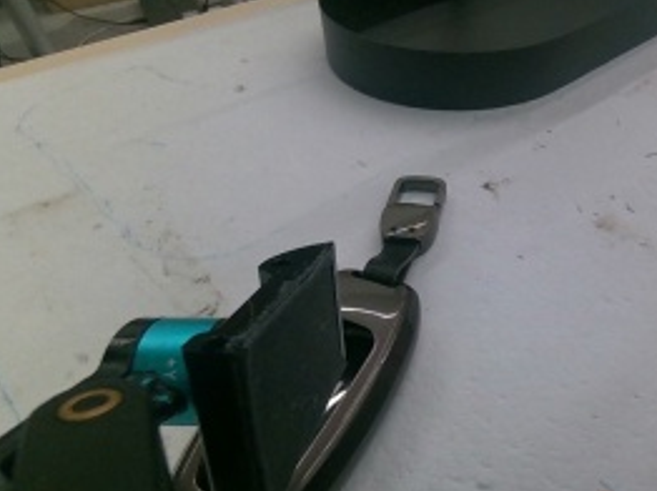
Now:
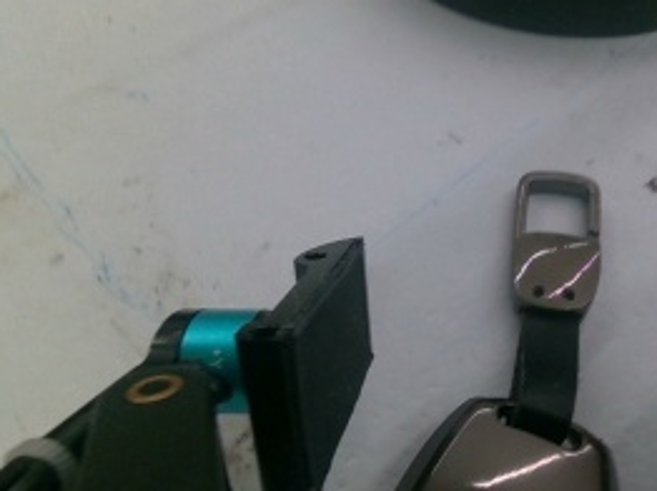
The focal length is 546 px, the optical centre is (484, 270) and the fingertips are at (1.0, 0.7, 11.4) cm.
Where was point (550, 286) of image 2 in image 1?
[401, 227]
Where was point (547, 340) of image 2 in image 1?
[394, 251]
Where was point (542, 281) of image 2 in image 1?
[397, 224]
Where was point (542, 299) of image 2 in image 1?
[395, 233]
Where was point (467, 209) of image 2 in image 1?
[363, 198]
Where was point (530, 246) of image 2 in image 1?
[394, 209]
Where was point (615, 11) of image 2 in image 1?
[475, 92]
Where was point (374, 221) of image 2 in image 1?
[304, 206]
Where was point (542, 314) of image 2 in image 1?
[397, 242]
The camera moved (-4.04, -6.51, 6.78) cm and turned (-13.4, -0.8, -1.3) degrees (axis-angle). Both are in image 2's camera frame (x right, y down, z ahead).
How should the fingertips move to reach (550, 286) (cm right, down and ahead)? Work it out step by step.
Same point in image 1: (401, 227)
Lens distortion: small
With the camera's turn undone = (401, 227) rotated by (13.4, 0.8, 1.3) degrees = (408, 92)
Shift in y = 92 − 286 = -194 px
Pixels from centre = 92 − 270 = -178 px
Depth = (focal length × move down − pixels from centre × move ahead) / shift = (546 × (-6.51) − (-178) × 6.78) / (-194) = (-3554.46 − (-1206.84)) / (-194) = -2347.62 / (-194) = 12.1 cm
Right of the camera = (x − centre x) × depth / focal length = (550 − 484) × 12.1 / 546 = 1.5 cm
Down from the camera = (y − centre y) × depth / focal length = (286 − 270) × 12.1 / 546 = 0.4 cm
From the fingertips = (right, down, depth) − fingertips = (1.5, 0.4, 12.1) − (1.0, 0.7, 11.4) = (0.5, -0.3, 0.7) cm
Would the fingertips close on that exact spot? maybe
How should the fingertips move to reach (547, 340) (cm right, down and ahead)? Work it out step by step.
Same point in image 1: (394, 251)
Lens distortion: small
With the camera's turn undone = (394, 251) rotated by (13.4, 0.8, 1.3) degrees = (401, 118)
Shift in y = 118 − 340 = -222 px
Pixels from centre = 118 − 270 = -152 px
Depth = (focal length × move down − pixels from centre × move ahead) / shift = (546 × (-6.51) − (-152) × 6.78) / (-222) = (-3554.46 − (-1030.56)) / (-222) = -2523.9 / (-222) = 11.4 cm
Right of the camera = (x − centre x) × depth / focal length = (547 − 484) × 11.4 / 546 = 1.3 cm
Down from the camera = (y − centre y) × depth / focal length = (340 − 270) × 11.4 / 546 = 1.5 cm
From the fingertips = (right, down, depth) − fingertips = (1.3, 1.5, 11.4) − (1.0, 0.7, 11.4) = (0.3, 0.8, 0.0) cm
Would the fingertips close on that exact spot? yes
